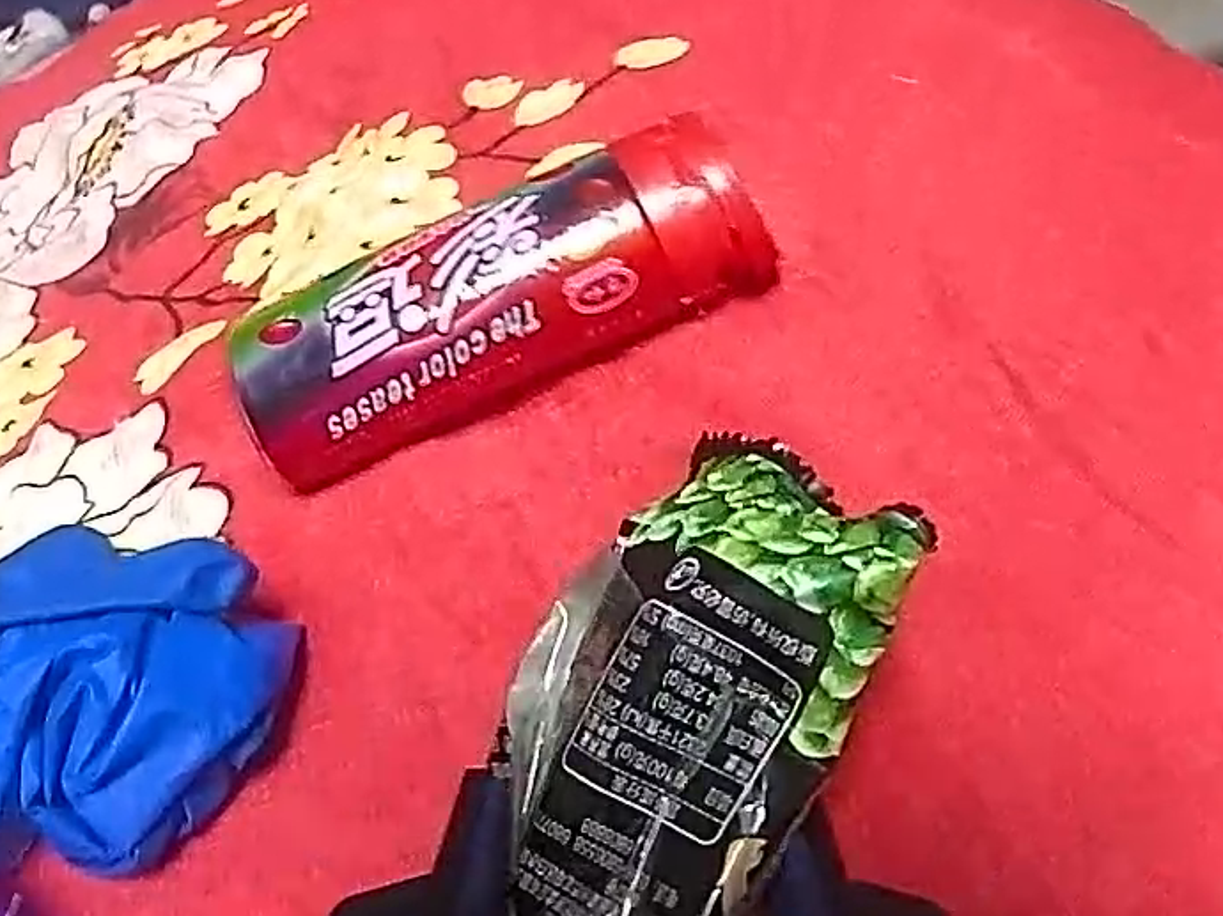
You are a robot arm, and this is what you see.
Q: In top-left-origin pixel coordinates, would checking whether the y of the can near [497, 296] is below the y of the black packet near [685, 776] numerically return true?
A: Yes.
Q: If the photo is revealed on screen with a downward wipe, which of the can near [497, 296] or the black packet near [685, 776] shows up first?
A: The can.
Q: To touch the can near [497, 296], would the camera have to travel farther than the black packet near [685, 776] is from it?
A: Yes.
Q: If someone denied that the can near [497, 296] is nearer the camera than the black packet near [685, 776], would they be right or wrong?
A: Right.
Q: Tallying items from right to left across the image, does the black packet near [685, 776] get tallied before the can near [497, 296]?
A: Yes.
Q: If the can near [497, 296] were pushed sideways until it fit snugly against the black packet near [685, 776], which way would it travel in the photo, left or right?
A: Right.
